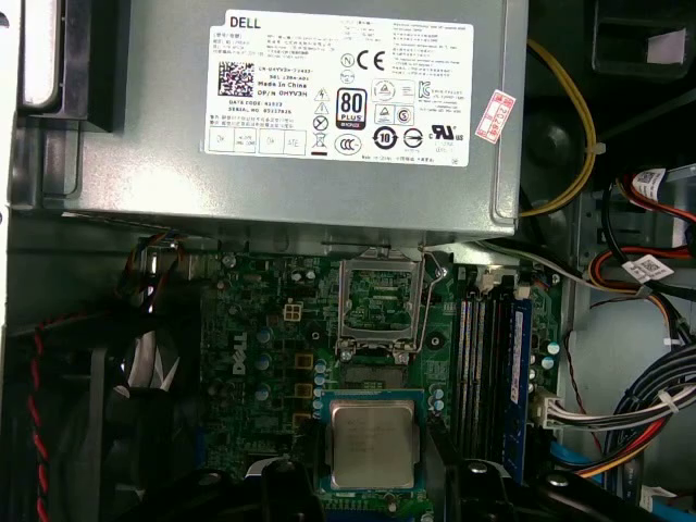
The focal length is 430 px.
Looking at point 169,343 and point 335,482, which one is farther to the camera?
point 169,343

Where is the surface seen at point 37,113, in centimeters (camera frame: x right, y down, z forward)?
(-8.3, -4.1, 11.4)

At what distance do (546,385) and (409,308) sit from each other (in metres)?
0.102

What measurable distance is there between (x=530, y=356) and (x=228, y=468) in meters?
0.195

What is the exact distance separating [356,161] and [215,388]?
0.189 meters

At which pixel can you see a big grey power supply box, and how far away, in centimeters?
(273, 108), 12.6 centimeters

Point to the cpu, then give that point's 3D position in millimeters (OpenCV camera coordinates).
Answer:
(373,442), at (9, 63, 153)

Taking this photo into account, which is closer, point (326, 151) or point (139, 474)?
point (326, 151)

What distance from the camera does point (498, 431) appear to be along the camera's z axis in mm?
268

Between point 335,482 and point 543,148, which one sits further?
point 543,148

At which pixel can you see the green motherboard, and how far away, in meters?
(257, 327), 0.270 meters

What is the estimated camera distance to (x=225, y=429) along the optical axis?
0.269 m

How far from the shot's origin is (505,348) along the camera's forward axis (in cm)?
26.8

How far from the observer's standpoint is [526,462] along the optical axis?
0.256 m

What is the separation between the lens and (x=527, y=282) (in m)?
0.274

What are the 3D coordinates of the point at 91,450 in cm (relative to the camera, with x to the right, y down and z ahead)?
(-7.5, 5.4, 12.5)

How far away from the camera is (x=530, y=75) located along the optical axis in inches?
9.33

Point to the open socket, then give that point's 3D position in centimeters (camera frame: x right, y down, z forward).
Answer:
(377, 299), at (1.9, 2.1, 27.2)

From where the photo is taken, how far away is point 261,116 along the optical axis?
0.413ft

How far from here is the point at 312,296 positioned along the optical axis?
0.874 ft

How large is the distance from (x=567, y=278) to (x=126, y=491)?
0.271 meters
